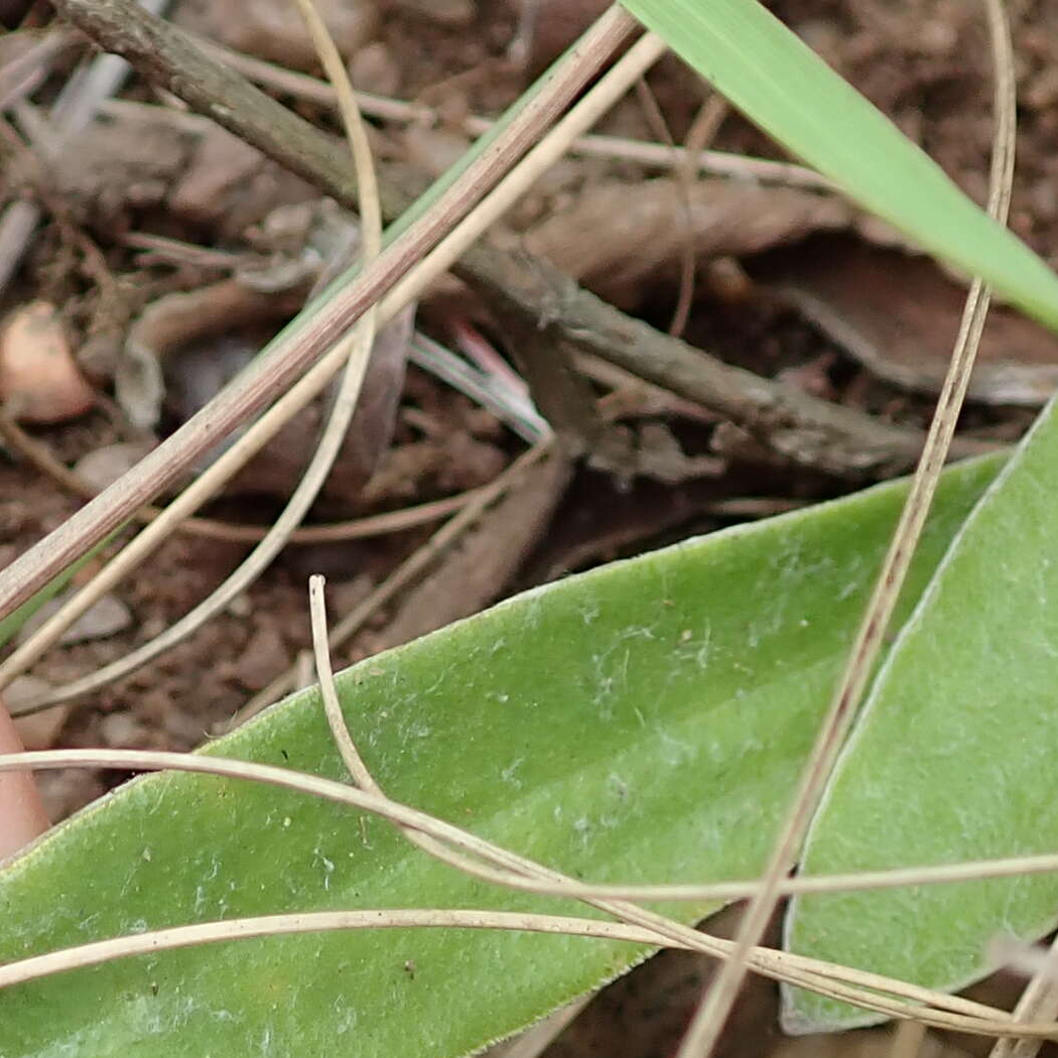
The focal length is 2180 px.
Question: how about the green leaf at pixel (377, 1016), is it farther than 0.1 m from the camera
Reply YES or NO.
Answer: NO

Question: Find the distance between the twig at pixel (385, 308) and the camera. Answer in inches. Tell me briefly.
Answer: The estimated depth of the twig at pixel (385, 308) from the camera is 3 in.

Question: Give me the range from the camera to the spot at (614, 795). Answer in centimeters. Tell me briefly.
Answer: The depth of the spot at (614, 795) is 7 cm.

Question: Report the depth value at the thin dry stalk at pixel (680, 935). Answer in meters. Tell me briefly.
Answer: The distance from the camera to the thin dry stalk at pixel (680, 935) is 0.07 m.

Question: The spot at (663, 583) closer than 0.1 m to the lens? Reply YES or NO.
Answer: YES

